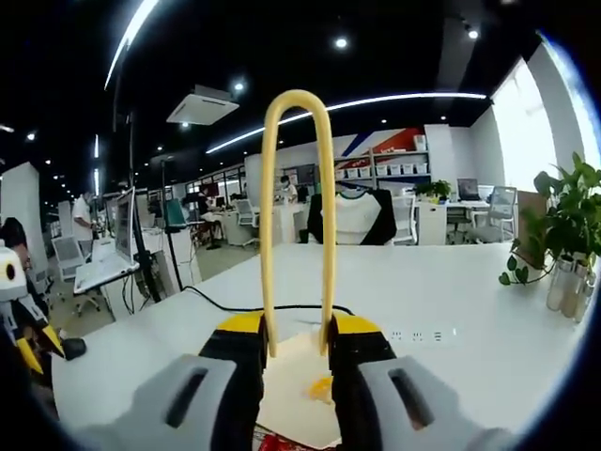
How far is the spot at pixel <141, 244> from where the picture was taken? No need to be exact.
The camera is 23 inches from the spot at pixel <141, 244>.
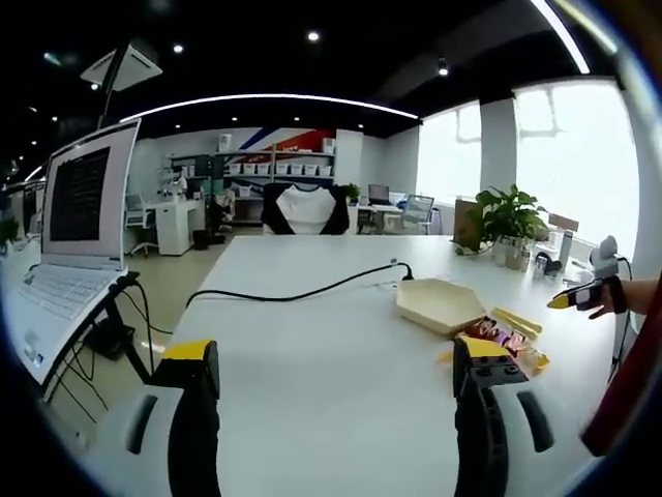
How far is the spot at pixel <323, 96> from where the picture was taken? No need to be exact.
The camera is 117 inches from the spot at pixel <323, 96>.
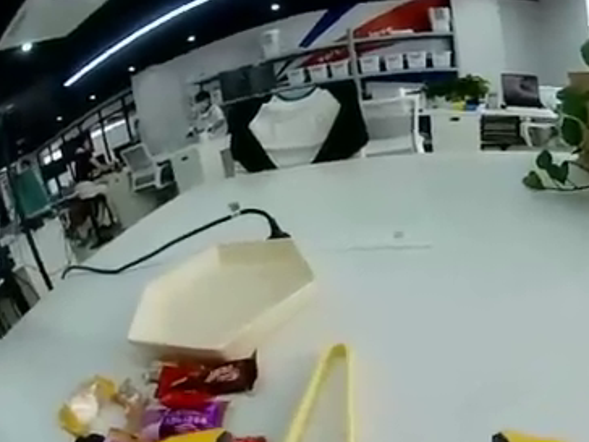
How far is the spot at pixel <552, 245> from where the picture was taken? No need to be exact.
The camera is 13 inches from the spot at pixel <552, 245>.
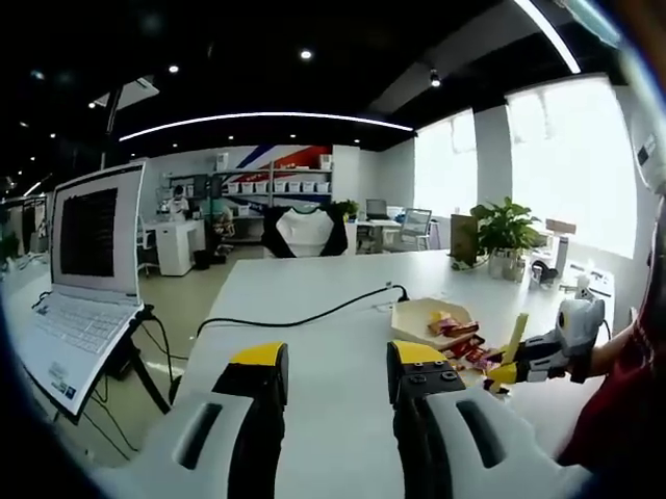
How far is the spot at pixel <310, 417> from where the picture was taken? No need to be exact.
The camera is 9 inches from the spot at pixel <310, 417>.
